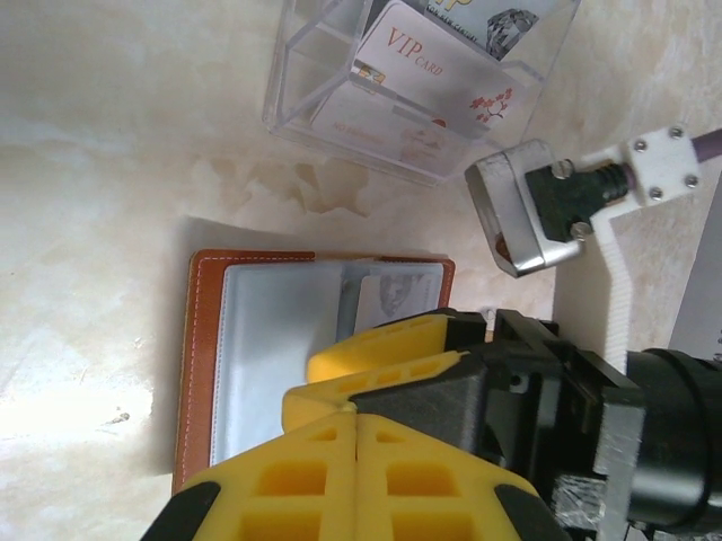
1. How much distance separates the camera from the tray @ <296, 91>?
About 17.9 cm.
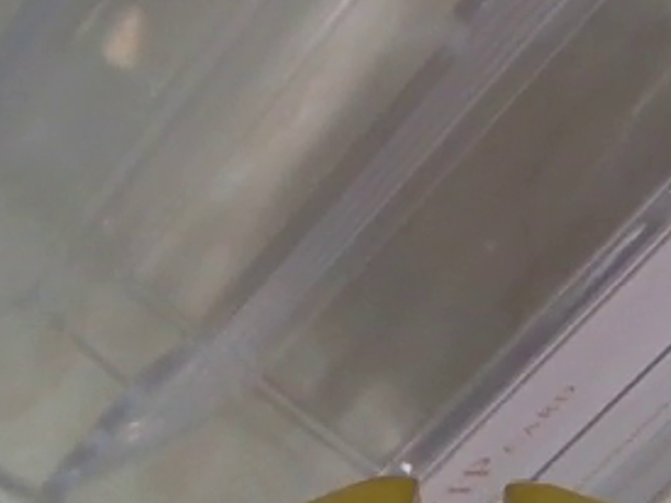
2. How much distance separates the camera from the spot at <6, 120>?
About 16.9 cm.
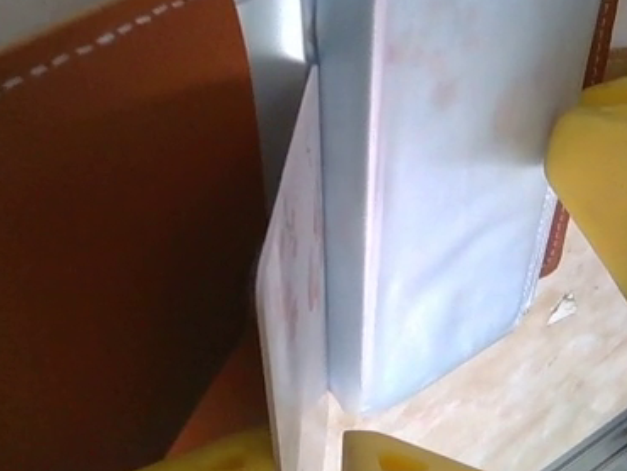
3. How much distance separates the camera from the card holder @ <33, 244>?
About 8.7 cm.
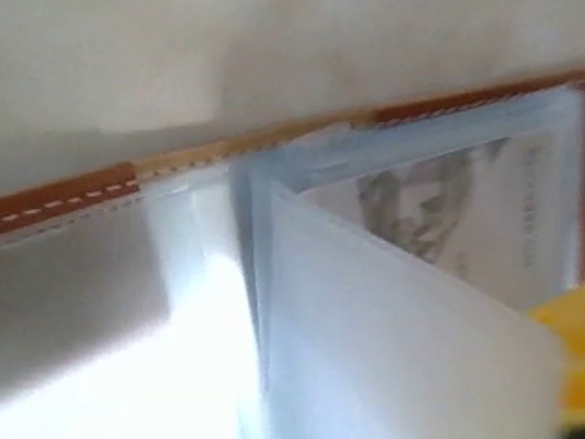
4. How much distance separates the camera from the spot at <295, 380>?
About 12.5 cm.
